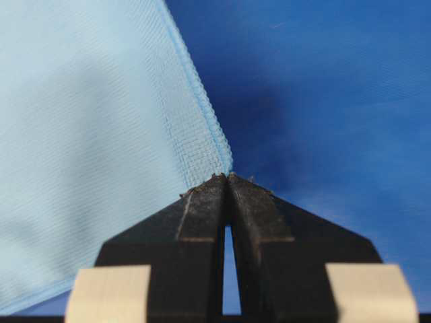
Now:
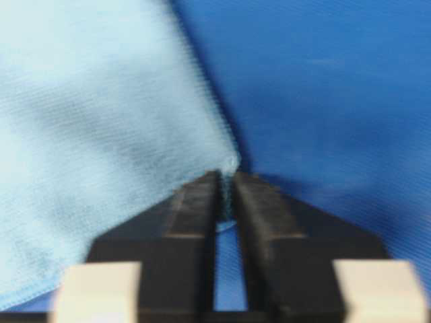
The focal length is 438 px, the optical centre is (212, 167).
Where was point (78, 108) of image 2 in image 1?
out of view
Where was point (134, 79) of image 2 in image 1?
out of view
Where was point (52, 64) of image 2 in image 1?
out of view
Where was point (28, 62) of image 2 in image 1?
out of view
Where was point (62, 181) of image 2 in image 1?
out of view
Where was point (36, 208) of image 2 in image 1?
out of view
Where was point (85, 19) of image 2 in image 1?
out of view
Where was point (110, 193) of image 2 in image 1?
out of view
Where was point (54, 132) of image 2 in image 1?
out of view
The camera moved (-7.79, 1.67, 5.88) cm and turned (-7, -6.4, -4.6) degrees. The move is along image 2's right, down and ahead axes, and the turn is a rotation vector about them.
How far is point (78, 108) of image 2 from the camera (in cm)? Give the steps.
Same point in image 1: out of view, so can't triangulate
Depth ≈ 17.0 cm
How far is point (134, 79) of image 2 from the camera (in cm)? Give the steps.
Same point in image 1: out of view, so can't triangulate
Depth ≈ 17.0 cm
